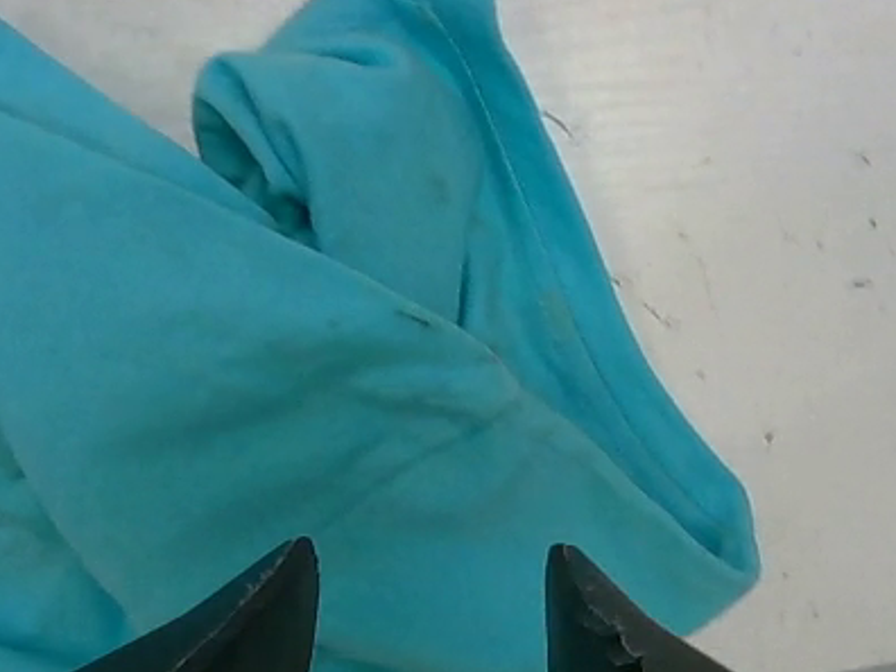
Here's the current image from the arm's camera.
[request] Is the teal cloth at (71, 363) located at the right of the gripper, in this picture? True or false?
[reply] false
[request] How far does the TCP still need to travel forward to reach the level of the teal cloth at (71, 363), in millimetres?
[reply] 63 mm
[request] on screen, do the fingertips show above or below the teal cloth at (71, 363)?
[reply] below
